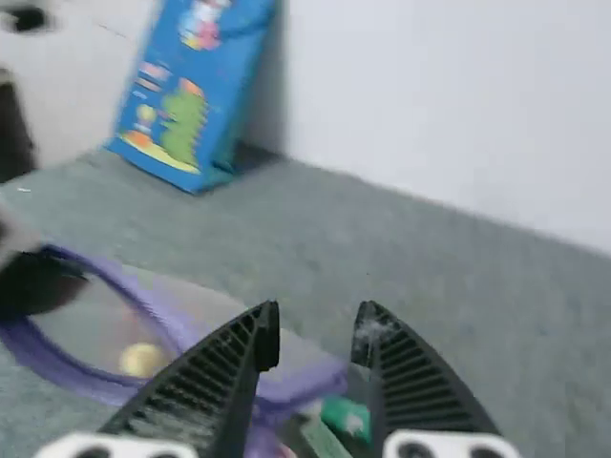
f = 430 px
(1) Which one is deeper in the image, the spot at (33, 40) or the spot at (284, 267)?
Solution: spot at (33, 40)
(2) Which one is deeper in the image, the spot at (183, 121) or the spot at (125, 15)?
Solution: spot at (125, 15)
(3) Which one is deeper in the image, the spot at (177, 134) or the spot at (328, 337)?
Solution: spot at (177, 134)
